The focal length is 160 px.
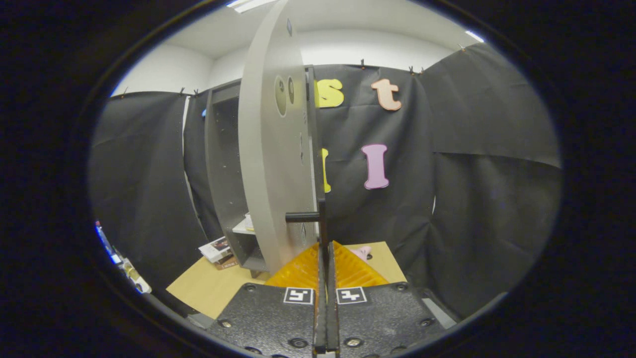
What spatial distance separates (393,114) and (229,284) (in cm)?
133.9

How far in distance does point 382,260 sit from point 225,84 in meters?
1.01

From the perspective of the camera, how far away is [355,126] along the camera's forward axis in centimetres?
86.1

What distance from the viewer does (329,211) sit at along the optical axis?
3.130ft

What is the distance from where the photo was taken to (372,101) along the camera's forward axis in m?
0.82

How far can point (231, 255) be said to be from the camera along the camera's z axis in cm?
66.1

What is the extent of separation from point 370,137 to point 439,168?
0.49 metres

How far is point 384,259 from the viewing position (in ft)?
2.09

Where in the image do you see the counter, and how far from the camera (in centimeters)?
(208, 286), 44.9 centimeters

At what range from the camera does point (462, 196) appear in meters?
0.66

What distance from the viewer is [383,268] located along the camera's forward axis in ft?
1.90

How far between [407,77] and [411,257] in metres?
1.49

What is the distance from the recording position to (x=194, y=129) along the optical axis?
0.79m

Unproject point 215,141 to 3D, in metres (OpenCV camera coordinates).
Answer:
(-0.353, -0.165, 0.430)

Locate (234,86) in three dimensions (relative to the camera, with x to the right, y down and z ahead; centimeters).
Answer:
(-28.4, -36.4, 36.8)
